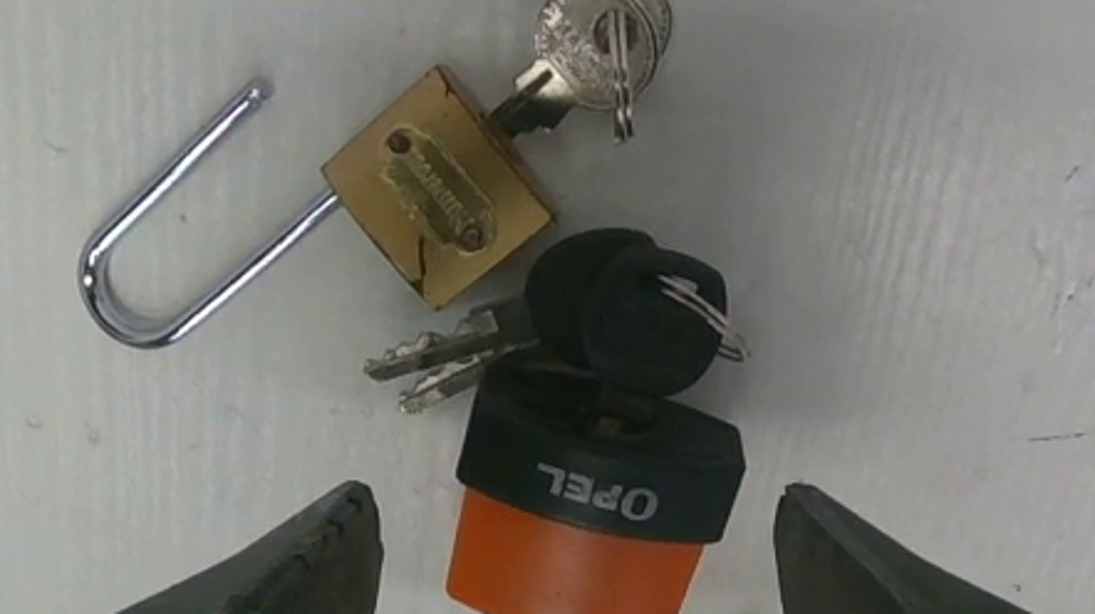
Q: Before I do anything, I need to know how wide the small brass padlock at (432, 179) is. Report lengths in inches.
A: 1.0in
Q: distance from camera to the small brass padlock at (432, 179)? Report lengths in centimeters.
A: 15.0cm
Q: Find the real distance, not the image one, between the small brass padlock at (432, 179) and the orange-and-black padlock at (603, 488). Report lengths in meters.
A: 0.055m
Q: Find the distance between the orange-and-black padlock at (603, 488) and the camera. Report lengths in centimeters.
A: 15.3cm
